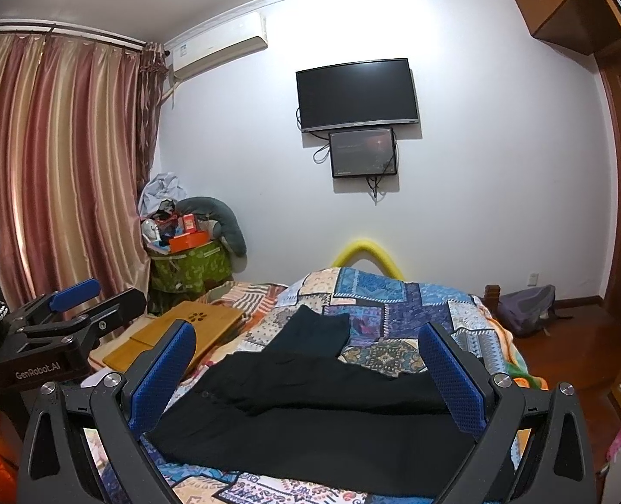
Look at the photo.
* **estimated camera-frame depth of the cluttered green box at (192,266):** 159.7 cm
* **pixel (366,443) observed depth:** 31.1 cm
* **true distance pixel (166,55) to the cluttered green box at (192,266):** 195.2 cm
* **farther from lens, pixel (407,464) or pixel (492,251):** pixel (492,251)
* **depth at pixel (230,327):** 91.5 cm
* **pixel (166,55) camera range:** 165.1 cm
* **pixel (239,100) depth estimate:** 166.8 cm
